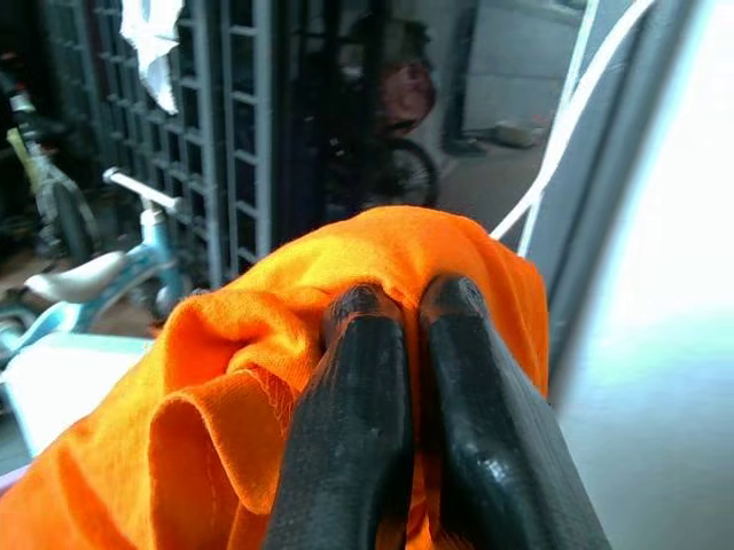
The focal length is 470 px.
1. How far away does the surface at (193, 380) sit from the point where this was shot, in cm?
10 cm.
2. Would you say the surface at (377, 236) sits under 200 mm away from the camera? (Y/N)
Y.
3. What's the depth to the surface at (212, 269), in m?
1.23 m.
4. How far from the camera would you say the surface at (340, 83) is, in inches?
41 in.
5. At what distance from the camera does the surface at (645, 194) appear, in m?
0.53 m.
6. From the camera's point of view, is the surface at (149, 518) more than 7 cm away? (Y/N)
Y.
